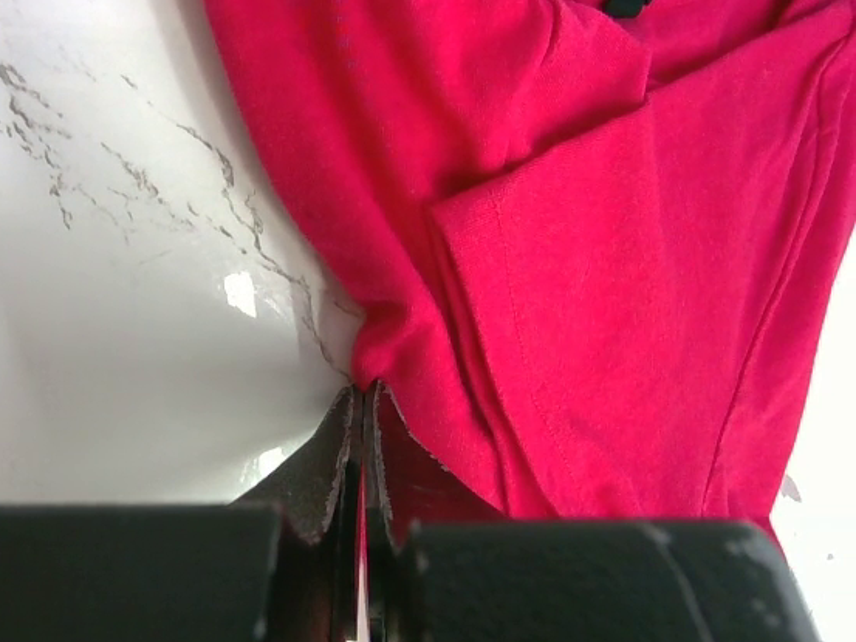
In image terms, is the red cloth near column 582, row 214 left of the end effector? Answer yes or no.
no
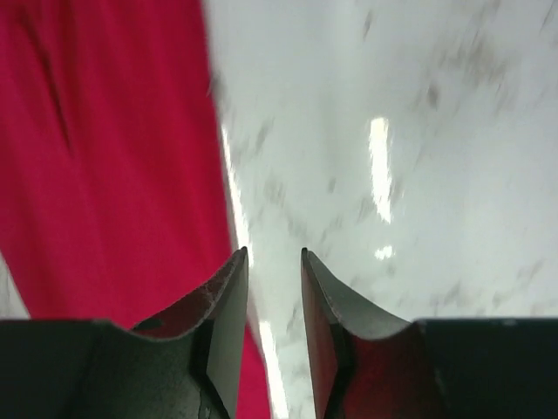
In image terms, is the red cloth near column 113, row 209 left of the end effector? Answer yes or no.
yes
